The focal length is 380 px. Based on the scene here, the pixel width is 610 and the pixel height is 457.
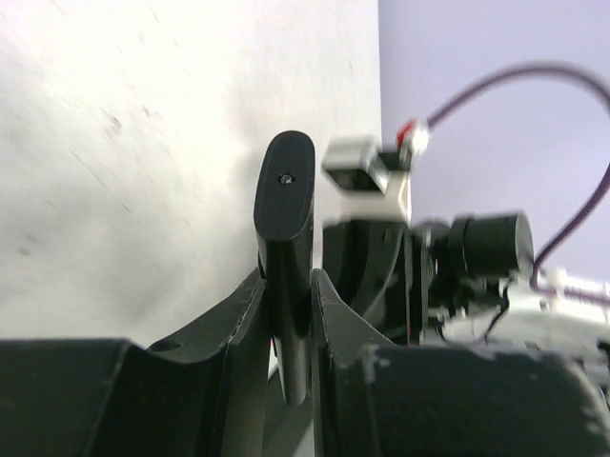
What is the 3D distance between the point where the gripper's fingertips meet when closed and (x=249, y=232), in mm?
199

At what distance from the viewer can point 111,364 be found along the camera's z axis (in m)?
0.033

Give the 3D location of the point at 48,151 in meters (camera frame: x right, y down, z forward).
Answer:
(-0.123, -0.039, 0.179)

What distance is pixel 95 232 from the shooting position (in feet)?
0.671

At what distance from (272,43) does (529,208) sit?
61.8cm

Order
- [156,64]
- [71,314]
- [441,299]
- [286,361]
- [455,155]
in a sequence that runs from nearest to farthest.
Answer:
[286,361] → [71,314] → [156,64] → [441,299] → [455,155]

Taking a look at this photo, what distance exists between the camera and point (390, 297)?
0.269 m

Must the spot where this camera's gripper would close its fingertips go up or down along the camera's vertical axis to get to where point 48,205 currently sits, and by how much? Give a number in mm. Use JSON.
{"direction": "up", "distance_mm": 31}

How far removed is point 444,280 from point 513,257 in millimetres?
72

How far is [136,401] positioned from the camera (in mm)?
36

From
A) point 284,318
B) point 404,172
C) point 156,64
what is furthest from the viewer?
point 404,172

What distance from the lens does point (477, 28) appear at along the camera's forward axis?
665 mm

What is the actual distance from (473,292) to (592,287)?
13.7 centimetres

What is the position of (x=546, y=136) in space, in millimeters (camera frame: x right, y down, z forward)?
(445, -176, 678)

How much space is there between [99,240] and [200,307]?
4.06 inches

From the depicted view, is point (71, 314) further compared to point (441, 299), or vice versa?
point (441, 299)

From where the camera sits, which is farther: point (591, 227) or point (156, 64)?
point (591, 227)

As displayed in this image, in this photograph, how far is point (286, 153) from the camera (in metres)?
0.102

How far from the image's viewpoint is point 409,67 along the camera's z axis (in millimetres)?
735

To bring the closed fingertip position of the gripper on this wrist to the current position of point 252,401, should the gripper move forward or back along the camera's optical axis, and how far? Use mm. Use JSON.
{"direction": "back", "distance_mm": 65}

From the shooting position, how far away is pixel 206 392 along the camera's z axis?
0.051m

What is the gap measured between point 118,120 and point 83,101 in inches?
0.87

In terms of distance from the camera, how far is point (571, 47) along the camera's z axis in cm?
61.9

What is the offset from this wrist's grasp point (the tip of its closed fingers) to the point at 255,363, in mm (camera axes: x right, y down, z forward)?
(-6, 14, -60)

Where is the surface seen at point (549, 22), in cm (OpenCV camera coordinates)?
(41.3, -35.3, 62.0)

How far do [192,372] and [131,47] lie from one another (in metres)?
0.231

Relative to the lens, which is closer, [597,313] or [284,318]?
[284,318]
